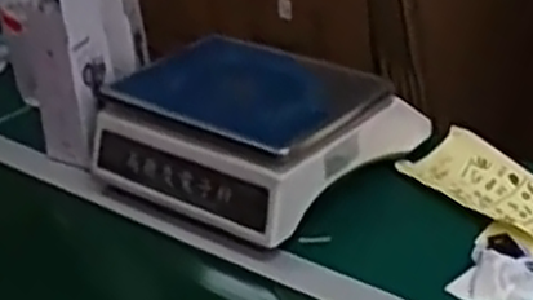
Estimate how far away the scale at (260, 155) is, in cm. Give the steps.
Edges: (132, 72), (412, 151)
Physical span ≈ 32.7 cm
Span in pixels = √((412 - 132)² + (151 - 72)²) = 291 px
Focal length ≈ 990 px
Distance = focal length · physical span / span in pixels = 990 · 32.7 / 291 = 111.2 cm
